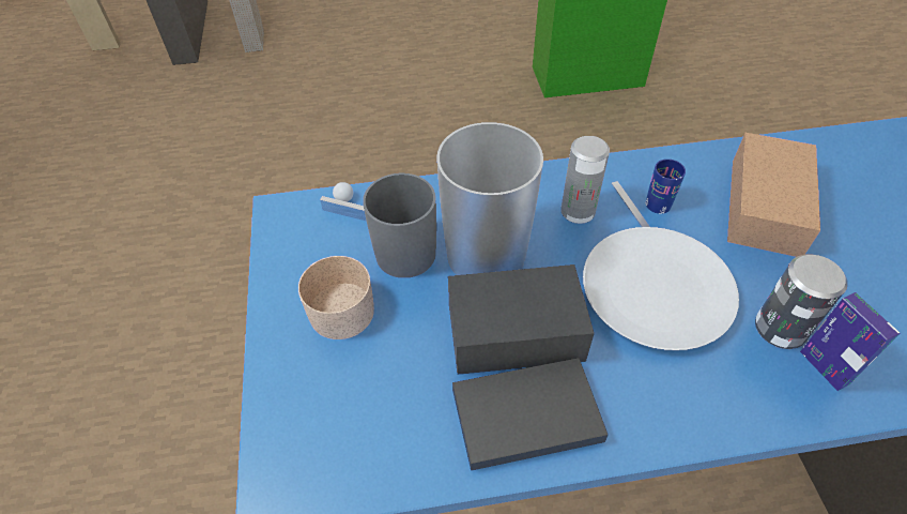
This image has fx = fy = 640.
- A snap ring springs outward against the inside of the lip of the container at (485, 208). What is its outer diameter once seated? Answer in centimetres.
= 12.5
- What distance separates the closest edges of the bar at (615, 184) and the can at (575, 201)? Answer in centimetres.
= 5.1
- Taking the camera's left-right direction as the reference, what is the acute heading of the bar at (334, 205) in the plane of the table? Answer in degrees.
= 19
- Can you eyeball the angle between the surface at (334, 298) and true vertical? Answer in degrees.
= 90
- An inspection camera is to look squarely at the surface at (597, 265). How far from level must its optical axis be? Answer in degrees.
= 66
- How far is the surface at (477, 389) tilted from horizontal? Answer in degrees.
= 0
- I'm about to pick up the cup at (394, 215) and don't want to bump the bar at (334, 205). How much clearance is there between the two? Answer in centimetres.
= 2.6
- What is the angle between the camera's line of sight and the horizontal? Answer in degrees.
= 51
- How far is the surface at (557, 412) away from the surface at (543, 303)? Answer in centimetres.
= 13.3
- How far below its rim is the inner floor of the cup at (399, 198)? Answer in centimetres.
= 11.5
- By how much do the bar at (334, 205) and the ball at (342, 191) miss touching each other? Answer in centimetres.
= 0.7
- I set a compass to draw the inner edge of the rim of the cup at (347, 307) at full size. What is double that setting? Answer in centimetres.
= 9.0
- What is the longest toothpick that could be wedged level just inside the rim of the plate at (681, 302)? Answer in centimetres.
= 20.3
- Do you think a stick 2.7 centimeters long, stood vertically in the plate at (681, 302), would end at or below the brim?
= nope
